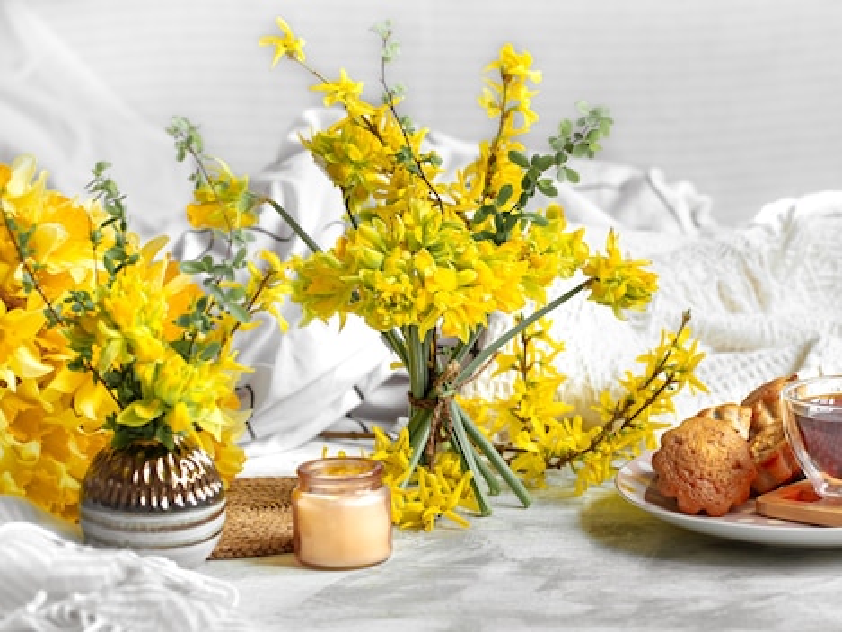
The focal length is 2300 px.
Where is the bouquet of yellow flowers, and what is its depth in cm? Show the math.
Pixel: (469, 280)
Opposite edges: (376, 29), (580, 485)
Size in the image = sqrt((580 - 376)^2 + (485 - 29)^2) = 500 px
True size ≈ 32.6 cm
Depth = focal length * true size / size in the image = 2300 * 32.6 / 500 = 150.0 cm
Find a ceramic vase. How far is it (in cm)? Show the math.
Pixel: (155, 501)
Opposite edges: (83, 491), (225, 512)
Size in the image = sqrt((225 - 83)^2 + (512 - 491)^2) = 144 px
True size ≈ 8.6 cm
Depth = focal length * true size / size in the image = 2300 * 8.6 / 144 = 137.4 cm
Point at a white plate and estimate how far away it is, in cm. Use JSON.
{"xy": [814, 534], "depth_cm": 142.5}
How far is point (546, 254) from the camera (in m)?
1.492
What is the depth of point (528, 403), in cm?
161.8
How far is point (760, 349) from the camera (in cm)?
188.1
